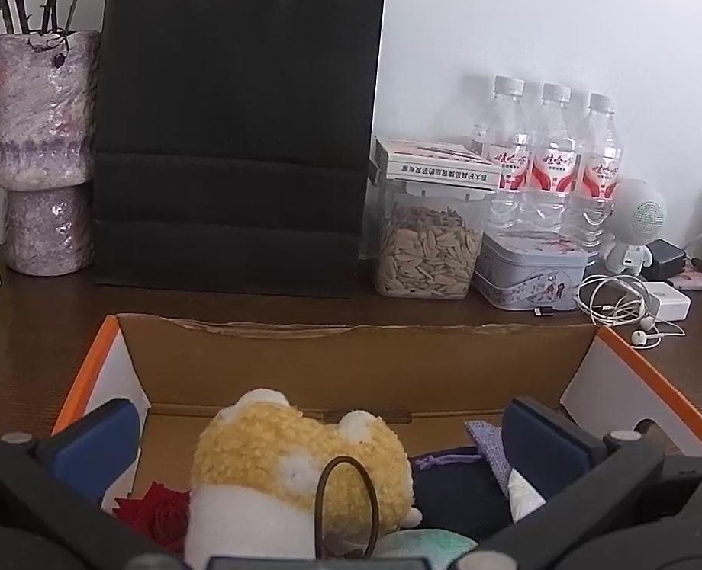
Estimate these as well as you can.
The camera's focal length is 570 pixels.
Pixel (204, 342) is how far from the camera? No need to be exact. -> approx. 0.33 m
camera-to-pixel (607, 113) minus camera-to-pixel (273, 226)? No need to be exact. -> approx. 0.08 m
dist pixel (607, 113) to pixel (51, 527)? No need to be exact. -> approx. 0.68 m
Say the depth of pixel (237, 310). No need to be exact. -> approx. 0.51 m
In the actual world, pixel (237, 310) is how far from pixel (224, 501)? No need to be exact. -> approx. 0.32 m
